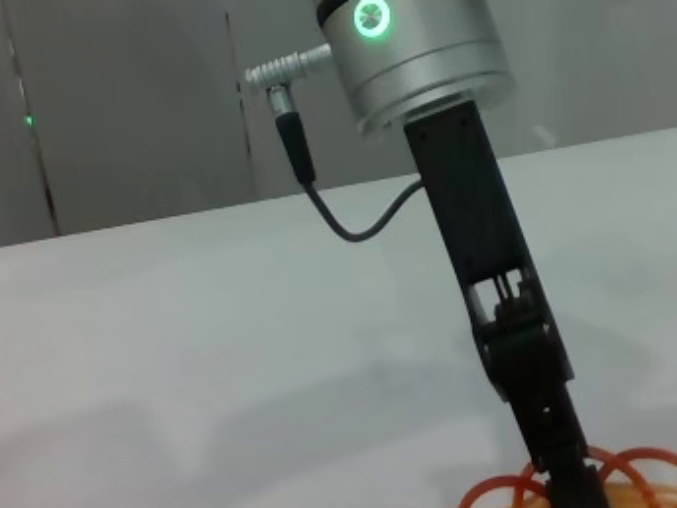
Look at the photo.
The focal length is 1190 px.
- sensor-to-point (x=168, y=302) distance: 691 mm.
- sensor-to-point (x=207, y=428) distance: 573 mm.
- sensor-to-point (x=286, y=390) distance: 595 mm.
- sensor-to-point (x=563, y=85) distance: 1371 mm.
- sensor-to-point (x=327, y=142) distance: 2043 mm.
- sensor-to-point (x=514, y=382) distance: 352 mm.
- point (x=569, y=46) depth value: 1323 mm.
